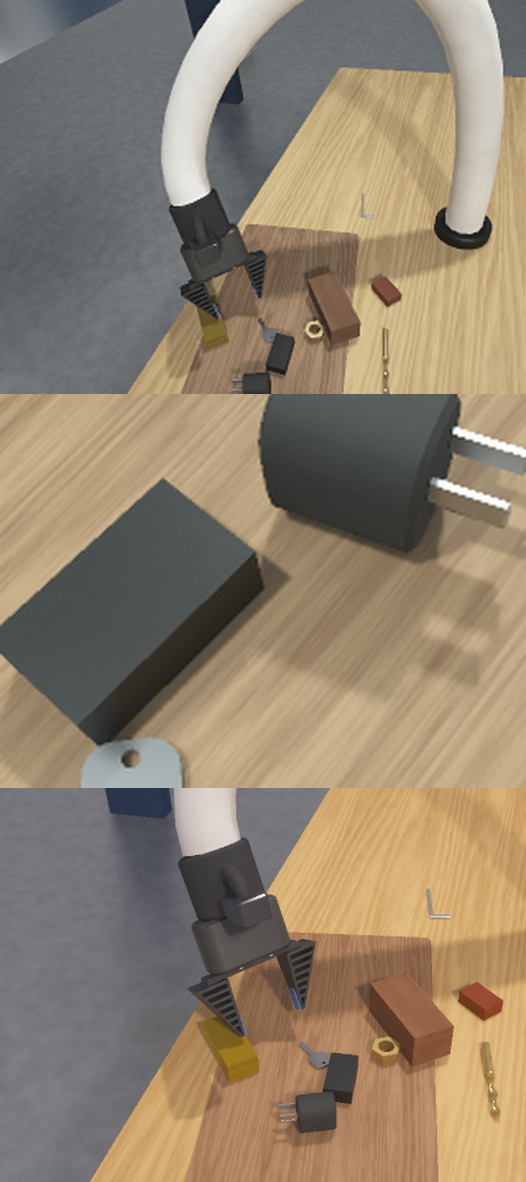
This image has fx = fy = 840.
The depth of the plug at (373, 450) is one hundred sixty-one millimetres.
The range from the camera to the block at (130, 612) is one hundred seventy millimetres.
The z-distance from the camera to point (415, 665) is one hundred seventy-six millimetres.
The distance separating point (183, 574) and the block at (130, 612) is roughly thirteen millimetres.
